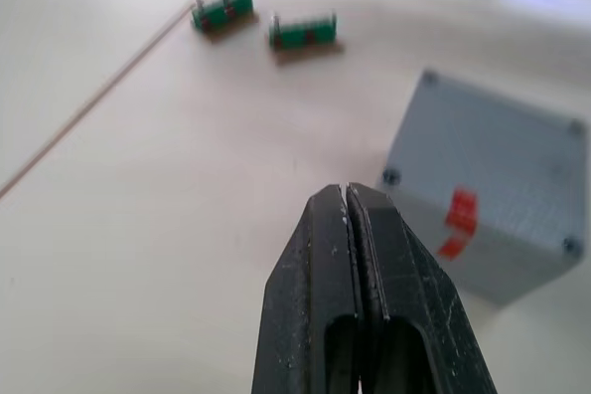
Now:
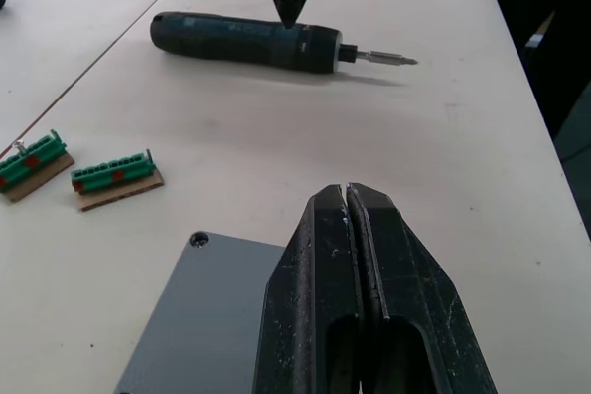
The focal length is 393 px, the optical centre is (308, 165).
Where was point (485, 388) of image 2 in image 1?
on the gripper
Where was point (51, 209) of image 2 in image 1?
[245, 56]
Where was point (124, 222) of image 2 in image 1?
[311, 77]
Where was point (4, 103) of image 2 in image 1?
out of view
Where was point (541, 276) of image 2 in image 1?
out of view
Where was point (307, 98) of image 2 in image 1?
[471, 1]
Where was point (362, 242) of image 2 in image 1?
on the gripper
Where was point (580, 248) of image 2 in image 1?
out of view
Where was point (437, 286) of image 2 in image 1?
on the gripper
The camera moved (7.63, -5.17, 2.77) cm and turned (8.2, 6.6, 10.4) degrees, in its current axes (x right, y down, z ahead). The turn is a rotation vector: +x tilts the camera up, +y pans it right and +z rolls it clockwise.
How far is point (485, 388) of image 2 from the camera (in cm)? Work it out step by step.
Match in image 1: it moves with the camera, so can't triangulate
Depth by eye ≈ 5.3 cm
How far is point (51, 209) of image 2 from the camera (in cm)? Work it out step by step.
Match in image 1: (245, 56)
Lens distortion: small
Without the rotation = (245, 56) rotated by (-8.2, -6.6, -10.4) degrees = (186, 129)
Parallax in x = 186 - 51 = 135 px
Pixels from centre = 186 - 308 = -122 px
Depth = (focal length × move right - pixels from centre × move ahead) / parallax = (393 × 7.63 - (-122) × 2.77) / 135 = (2998.59 - (-337.94)) / 135 = 3336.53 / 135 = 24.7 cm
